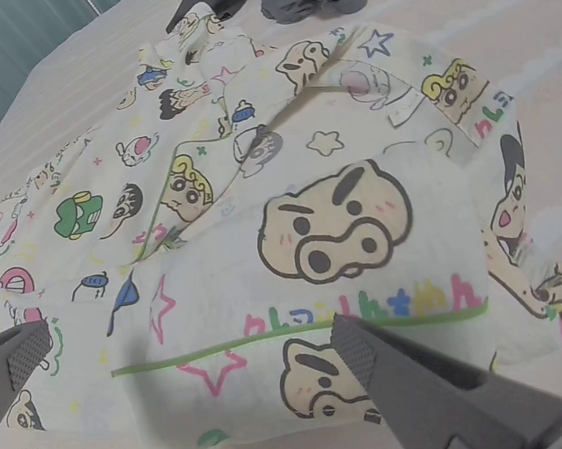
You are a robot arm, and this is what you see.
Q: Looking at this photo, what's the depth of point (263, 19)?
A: 12.5 in
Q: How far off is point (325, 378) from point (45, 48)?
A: 68.3 in
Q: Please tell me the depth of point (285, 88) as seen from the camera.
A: 7.9 in
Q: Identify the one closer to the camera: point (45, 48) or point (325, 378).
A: Point (325, 378)
